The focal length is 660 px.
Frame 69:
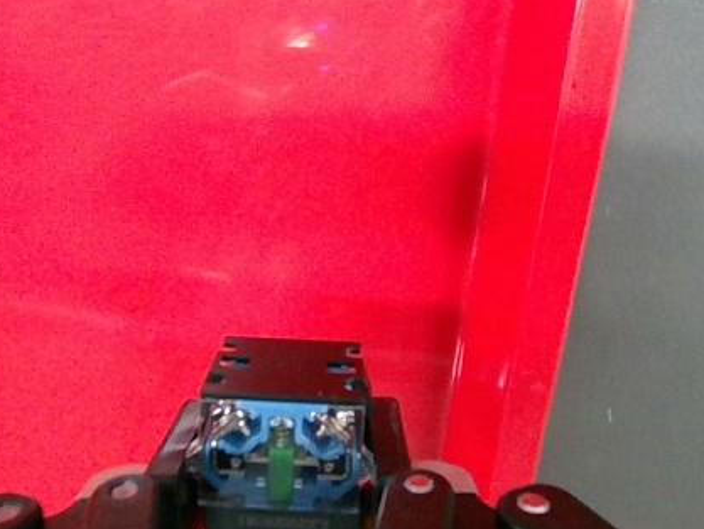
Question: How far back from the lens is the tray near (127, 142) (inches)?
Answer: 7.8 in or so.

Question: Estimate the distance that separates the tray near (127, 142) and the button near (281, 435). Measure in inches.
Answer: Roughly 4.4 in.

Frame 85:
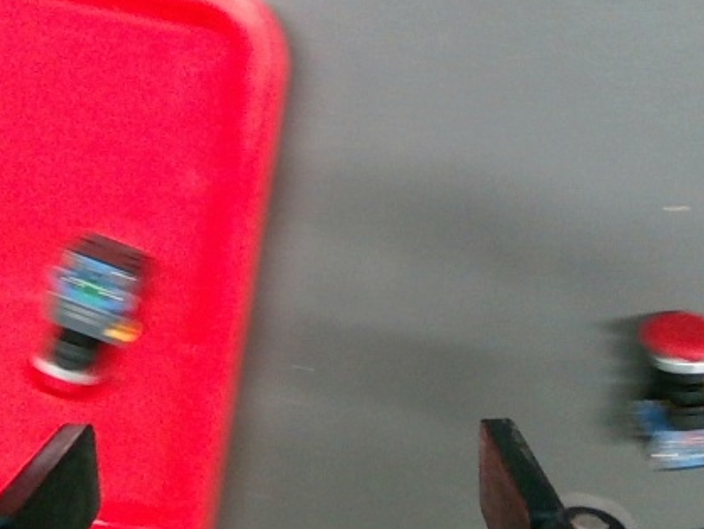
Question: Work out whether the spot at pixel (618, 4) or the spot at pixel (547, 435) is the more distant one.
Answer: The spot at pixel (547, 435).

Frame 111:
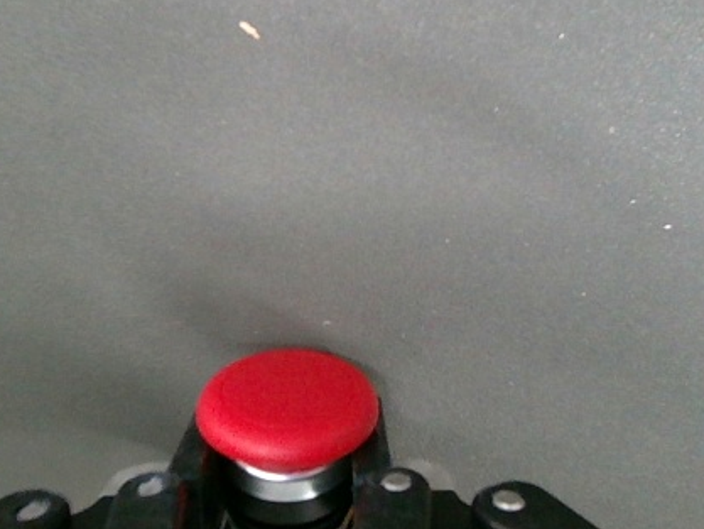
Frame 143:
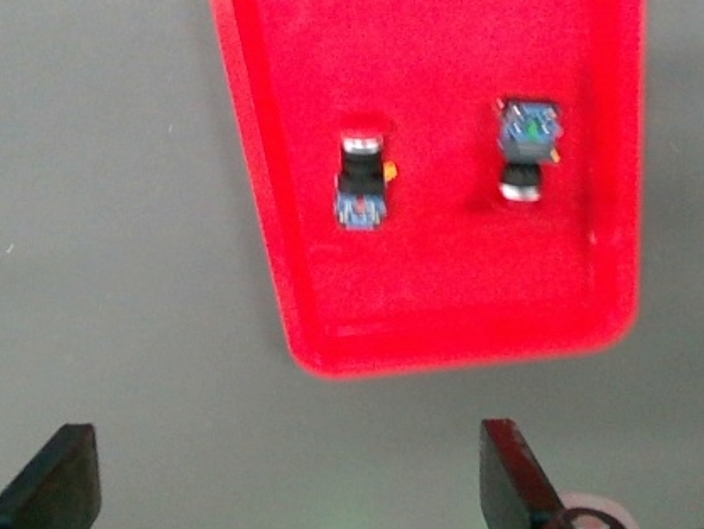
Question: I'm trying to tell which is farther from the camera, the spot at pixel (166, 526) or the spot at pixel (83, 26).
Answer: The more distant is the spot at pixel (166, 526).

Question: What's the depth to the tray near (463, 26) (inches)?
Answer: 16.9 in or so.

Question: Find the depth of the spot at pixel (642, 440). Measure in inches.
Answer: I'd estimate 23.1 in.

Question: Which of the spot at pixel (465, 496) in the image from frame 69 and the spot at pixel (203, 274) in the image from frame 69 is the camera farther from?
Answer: That would be the spot at pixel (203, 274) in the image from frame 69.

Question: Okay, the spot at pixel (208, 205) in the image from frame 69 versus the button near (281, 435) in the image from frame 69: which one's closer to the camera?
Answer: The button near (281, 435) in the image from frame 69 is closer.

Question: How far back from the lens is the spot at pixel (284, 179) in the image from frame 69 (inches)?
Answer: About 8.0 in from the camera.

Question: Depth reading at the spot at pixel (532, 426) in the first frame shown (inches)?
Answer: Maybe 8.0 in.

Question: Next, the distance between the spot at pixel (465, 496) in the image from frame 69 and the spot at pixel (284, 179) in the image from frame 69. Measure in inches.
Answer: Somewhere around 4.4 in.

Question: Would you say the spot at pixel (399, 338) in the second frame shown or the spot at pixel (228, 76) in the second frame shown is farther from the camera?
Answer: Looks like the spot at pixel (399, 338) in the second frame shown.

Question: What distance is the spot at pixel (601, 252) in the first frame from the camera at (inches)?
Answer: I'd estimate 8.5 in.

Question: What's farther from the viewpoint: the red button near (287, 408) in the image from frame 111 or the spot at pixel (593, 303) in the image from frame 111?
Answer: I think the spot at pixel (593, 303) in the image from frame 111.

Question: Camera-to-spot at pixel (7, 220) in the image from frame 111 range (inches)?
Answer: Depth: 5.9 in.

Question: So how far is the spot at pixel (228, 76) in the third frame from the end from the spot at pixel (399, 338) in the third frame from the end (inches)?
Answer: Best guess: 6.3 in.

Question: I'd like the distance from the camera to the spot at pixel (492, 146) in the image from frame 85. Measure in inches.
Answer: It's 12.4 in away.

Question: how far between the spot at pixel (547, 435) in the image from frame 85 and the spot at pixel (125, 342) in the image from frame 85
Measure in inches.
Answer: Around 9.2 in, point to point.

